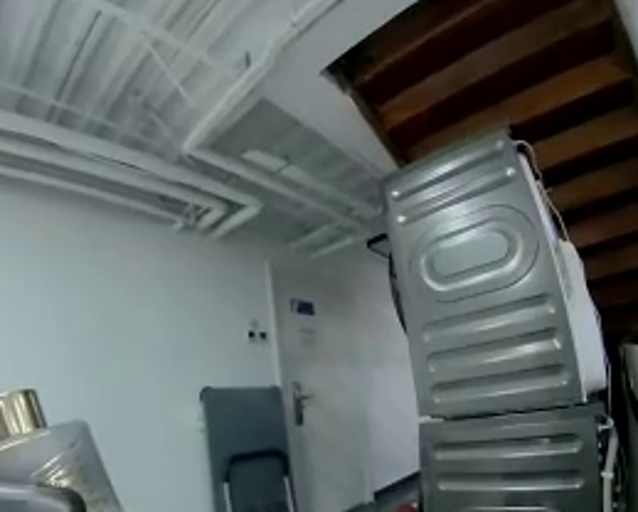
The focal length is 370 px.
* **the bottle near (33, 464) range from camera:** 10 cm
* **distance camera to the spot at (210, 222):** 243 cm
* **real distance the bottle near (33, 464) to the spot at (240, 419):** 207 cm
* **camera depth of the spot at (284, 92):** 173 cm
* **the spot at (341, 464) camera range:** 273 cm
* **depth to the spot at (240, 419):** 195 cm
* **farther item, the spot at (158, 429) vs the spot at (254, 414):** the spot at (254, 414)
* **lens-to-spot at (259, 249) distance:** 293 cm
